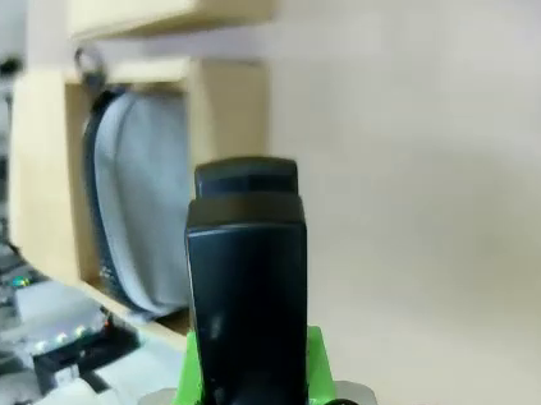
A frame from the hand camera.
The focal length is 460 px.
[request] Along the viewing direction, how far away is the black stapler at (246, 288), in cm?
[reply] ~10.3 cm
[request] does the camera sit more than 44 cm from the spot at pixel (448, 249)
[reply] no
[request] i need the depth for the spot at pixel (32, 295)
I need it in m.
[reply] ~2.084 m
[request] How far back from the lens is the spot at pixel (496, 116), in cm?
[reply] ~27.8 cm
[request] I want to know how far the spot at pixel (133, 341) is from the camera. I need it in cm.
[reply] ~227.8 cm
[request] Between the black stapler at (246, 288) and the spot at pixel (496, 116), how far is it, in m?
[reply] ~0.245 m
